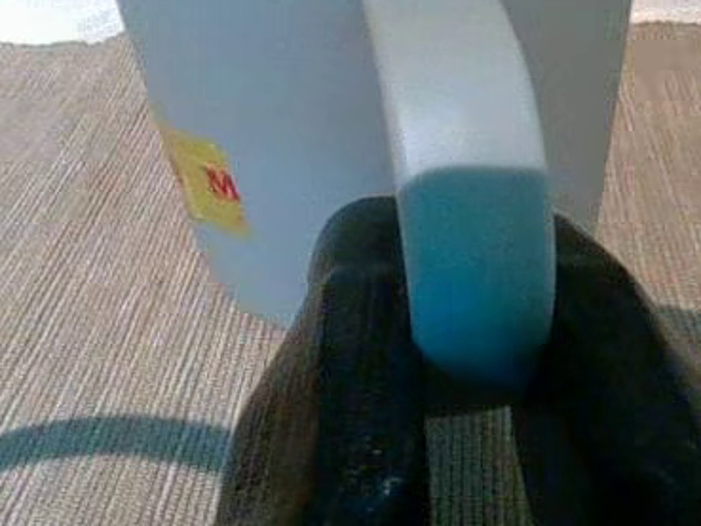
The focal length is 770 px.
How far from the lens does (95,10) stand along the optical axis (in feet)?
0.770

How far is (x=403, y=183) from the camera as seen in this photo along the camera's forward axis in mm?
61

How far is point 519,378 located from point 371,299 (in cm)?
1.5

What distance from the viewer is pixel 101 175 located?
170mm

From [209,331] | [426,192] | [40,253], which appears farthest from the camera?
[40,253]

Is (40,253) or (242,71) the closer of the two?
(242,71)

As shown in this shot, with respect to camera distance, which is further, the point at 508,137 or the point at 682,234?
the point at 682,234

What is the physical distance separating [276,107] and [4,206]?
0.091 m

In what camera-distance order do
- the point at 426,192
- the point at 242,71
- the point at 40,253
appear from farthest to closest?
1. the point at 40,253
2. the point at 242,71
3. the point at 426,192

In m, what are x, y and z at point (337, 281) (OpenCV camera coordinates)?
(-0.001, 0.002, 0.075)

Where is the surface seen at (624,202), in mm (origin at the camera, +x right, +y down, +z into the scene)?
(52, -12, 143)

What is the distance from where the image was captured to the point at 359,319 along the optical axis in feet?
0.225

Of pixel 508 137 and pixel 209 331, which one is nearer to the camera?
pixel 508 137

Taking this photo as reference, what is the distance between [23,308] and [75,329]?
0.013 m

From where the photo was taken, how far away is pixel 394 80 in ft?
0.212

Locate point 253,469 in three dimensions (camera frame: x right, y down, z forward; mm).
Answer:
(-8, 17, 65)

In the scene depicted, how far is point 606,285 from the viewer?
0.070 m

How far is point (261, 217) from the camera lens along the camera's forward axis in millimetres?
122

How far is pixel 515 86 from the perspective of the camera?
0.206ft

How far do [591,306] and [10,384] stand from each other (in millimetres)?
101

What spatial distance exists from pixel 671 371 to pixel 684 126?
0.113m

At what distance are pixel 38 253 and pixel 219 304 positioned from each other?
4.2 cm

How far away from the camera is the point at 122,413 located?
12.4 cm
